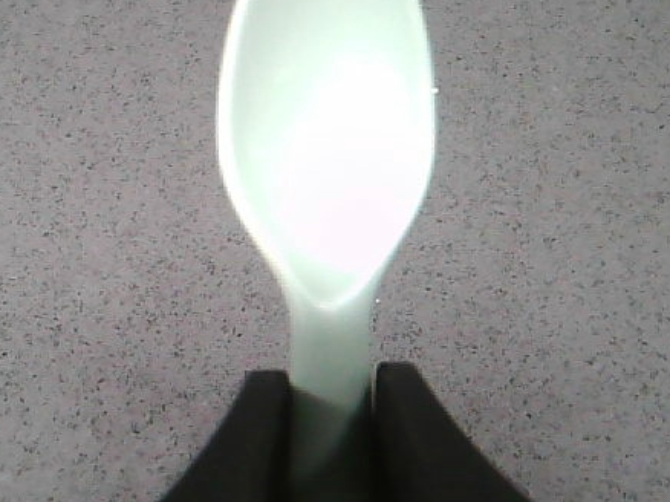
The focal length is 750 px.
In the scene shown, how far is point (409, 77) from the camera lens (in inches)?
5.66

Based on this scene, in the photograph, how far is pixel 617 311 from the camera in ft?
1.408

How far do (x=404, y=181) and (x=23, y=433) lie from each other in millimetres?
317

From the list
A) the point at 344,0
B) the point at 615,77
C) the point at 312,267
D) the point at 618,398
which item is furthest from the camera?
the point at 615,77

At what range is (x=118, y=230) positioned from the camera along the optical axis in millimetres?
433

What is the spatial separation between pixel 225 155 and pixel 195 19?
39.6 cm

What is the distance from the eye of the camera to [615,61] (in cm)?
49.7

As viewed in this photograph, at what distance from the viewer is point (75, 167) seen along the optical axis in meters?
0.448

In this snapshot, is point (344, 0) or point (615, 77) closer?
point (344, 0)

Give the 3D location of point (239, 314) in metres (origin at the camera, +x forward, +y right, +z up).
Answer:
(0.417, -0.052, -0.035)

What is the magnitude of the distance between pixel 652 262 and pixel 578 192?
5.8 cm

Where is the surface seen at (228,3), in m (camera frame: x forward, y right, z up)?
(0.500, -0.071, 0.165)

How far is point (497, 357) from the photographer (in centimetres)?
41.5

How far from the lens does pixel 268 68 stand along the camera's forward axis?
0.484 feet

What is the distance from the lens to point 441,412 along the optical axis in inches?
4.13

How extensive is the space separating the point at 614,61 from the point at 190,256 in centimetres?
30.1

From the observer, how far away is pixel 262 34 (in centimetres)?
14.5

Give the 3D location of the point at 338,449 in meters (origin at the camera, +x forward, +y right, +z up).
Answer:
(0.115, 0.001, -0.030)

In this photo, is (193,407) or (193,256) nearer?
(193,407)

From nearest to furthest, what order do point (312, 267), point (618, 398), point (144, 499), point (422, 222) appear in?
point (312, 267) < point (144, 499) < point (618, 398) < point (422, 222)

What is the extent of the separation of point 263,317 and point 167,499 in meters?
0.336

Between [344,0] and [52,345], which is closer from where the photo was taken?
[344,0]

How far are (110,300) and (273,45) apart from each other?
29.8 centimetres
